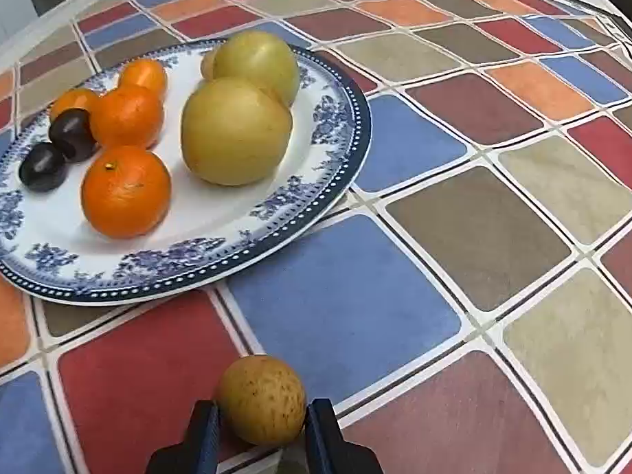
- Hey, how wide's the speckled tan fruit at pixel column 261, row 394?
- It measures about 1.0 inches.
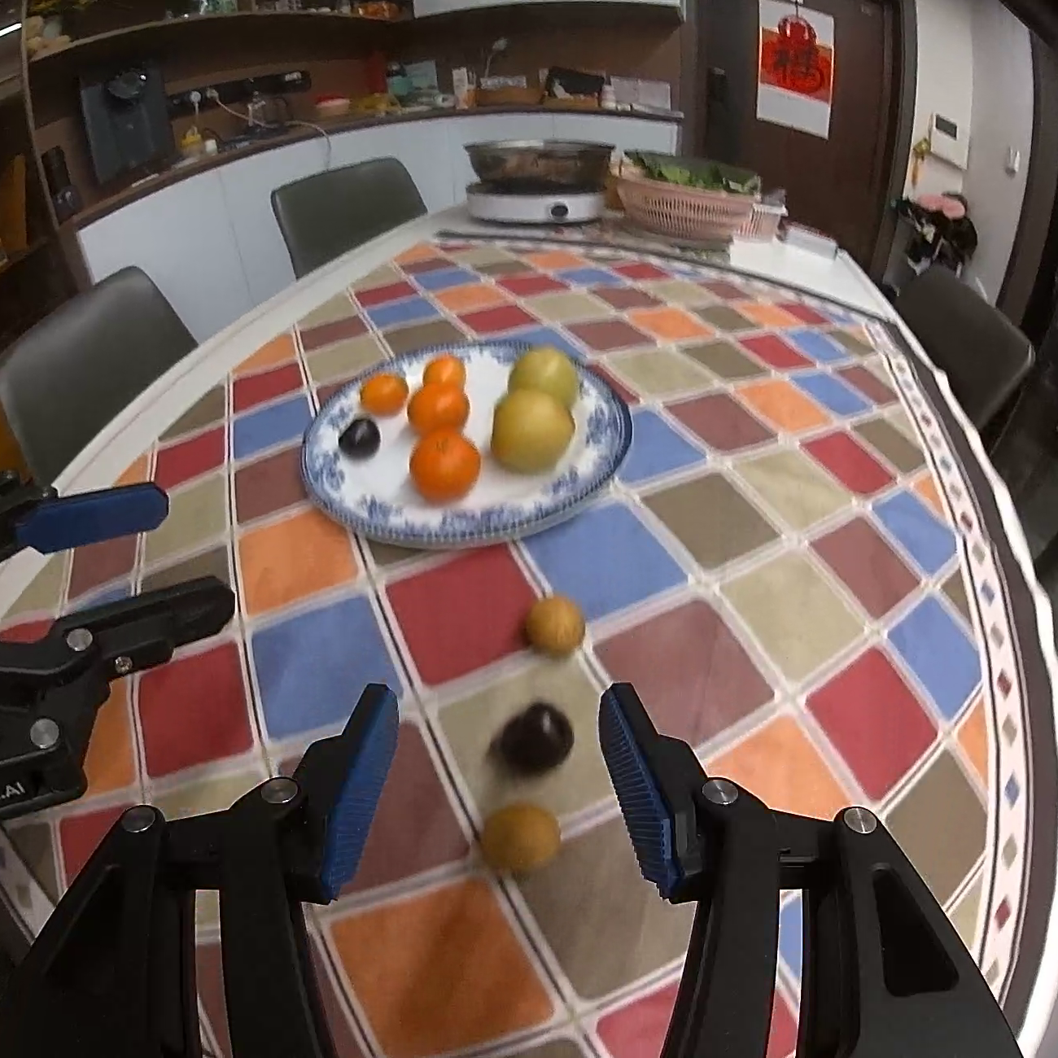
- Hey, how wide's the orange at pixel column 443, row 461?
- It measures about 1.5 inches.
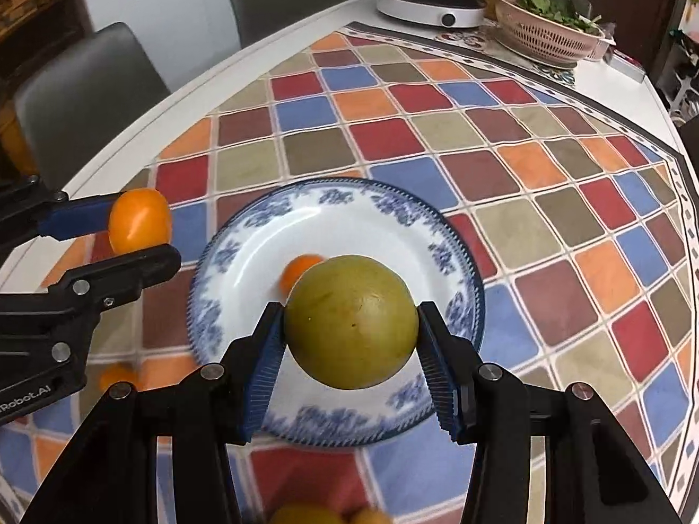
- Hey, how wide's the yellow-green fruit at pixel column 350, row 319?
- It measures about 1.7 inches.
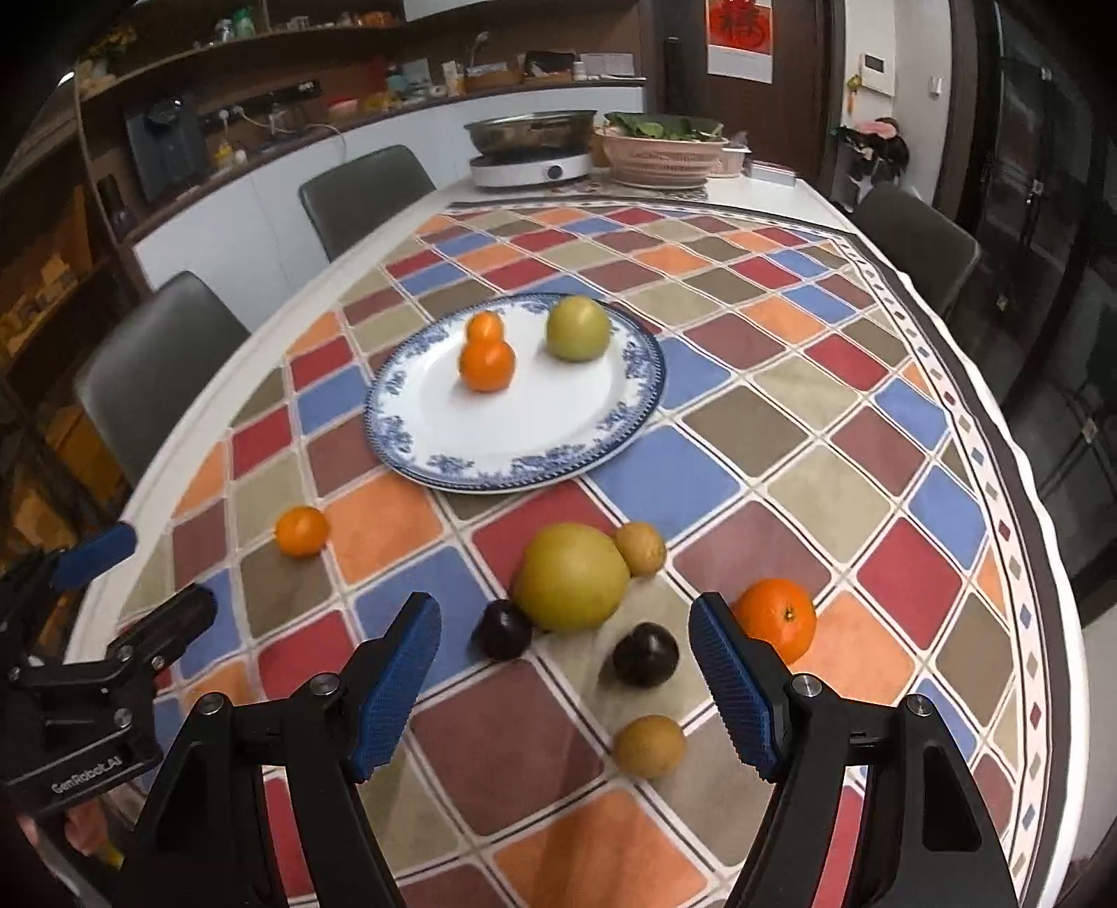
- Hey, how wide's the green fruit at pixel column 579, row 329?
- It measures about 1.8 inches.
